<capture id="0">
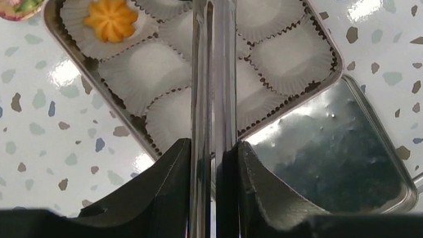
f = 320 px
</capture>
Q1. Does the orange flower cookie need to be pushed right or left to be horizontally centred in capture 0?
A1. right

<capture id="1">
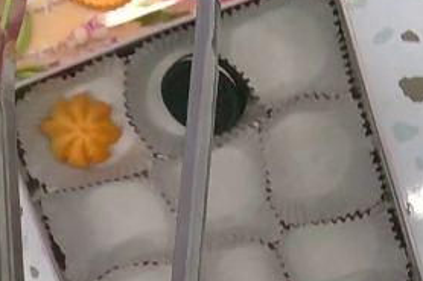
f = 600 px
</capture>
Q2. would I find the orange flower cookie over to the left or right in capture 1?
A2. left

